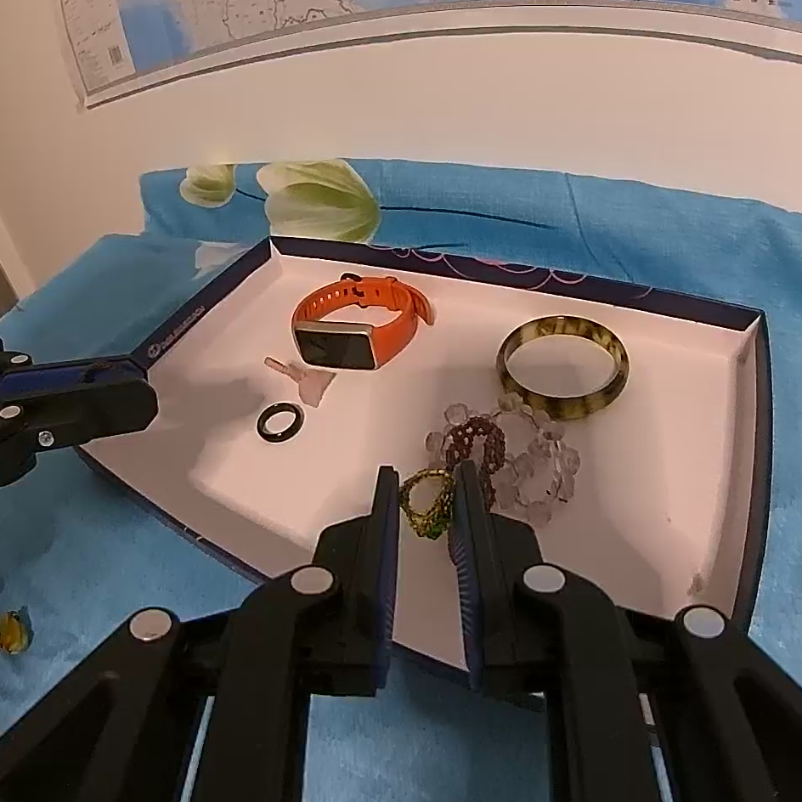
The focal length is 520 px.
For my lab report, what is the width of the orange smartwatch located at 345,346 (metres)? 0.074
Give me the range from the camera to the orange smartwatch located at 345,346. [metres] 0.250
